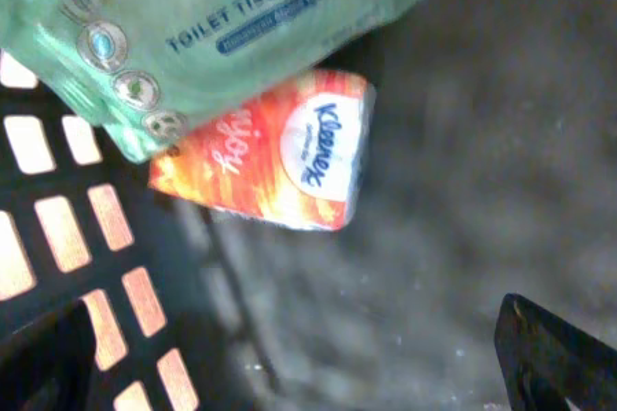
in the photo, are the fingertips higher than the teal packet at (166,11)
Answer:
No.
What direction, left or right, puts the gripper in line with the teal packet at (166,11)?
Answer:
Left.
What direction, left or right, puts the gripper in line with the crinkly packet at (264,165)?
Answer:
Left.
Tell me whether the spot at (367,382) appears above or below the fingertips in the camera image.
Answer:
Below.
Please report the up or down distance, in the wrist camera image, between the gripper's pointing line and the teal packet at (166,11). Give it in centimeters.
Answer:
Up 6 centimetres.
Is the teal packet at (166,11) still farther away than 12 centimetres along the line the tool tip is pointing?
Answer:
No.
